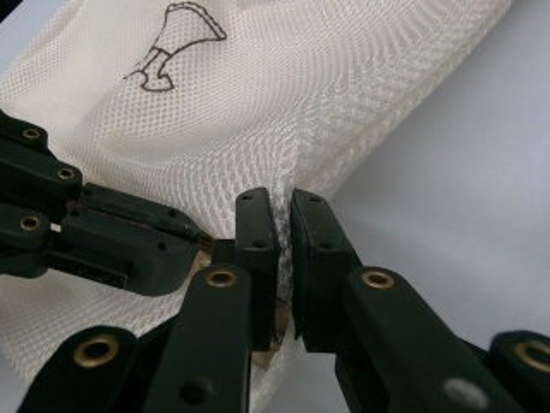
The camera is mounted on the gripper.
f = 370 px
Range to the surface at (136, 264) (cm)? 12.6 centimetres
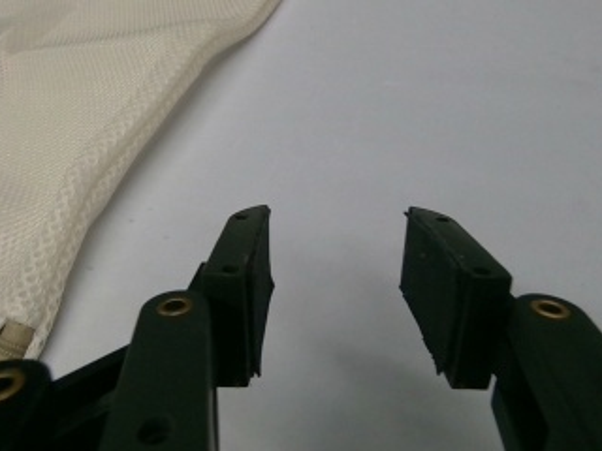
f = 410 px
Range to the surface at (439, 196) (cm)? 17.2 centimetres
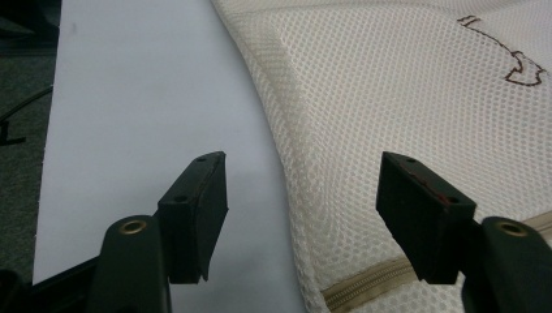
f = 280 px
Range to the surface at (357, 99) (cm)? 18.7 centimetres
